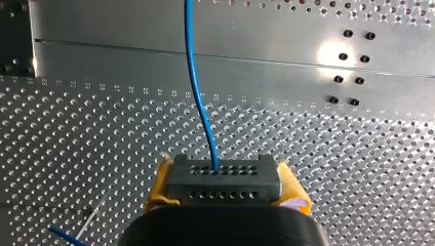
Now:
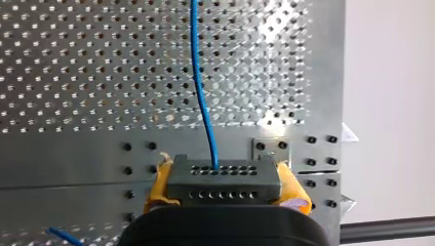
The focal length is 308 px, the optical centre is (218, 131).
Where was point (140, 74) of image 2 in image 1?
out of view
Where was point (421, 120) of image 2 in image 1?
out of view
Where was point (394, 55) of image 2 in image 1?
out of view
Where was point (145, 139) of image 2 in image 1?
[364, 29]
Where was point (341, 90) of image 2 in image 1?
out of view
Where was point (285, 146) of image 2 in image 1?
out of view
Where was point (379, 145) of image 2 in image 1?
out of view
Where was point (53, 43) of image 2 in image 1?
out of view
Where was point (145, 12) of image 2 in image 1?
out of view
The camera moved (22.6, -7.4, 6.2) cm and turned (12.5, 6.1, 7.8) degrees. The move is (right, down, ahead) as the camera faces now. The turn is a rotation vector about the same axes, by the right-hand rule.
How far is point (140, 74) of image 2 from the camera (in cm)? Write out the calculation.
Match in image 1: out of view, so can't triangulate
Depth ≈ 37.9 cm
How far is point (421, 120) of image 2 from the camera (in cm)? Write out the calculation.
Match in image 1: out of view, so can't triangulate
Depth ≈ 45.6 cm
